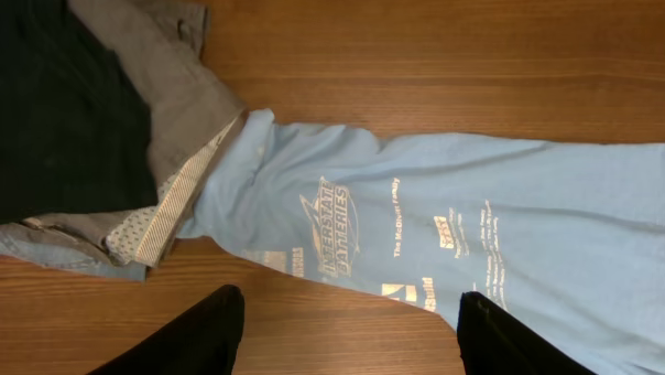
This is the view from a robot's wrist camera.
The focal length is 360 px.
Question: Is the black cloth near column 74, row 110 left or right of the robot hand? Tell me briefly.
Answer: Left, I think.

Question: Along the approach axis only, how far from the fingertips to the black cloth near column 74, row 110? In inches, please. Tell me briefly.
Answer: 9.1 inches in the pointing direction.

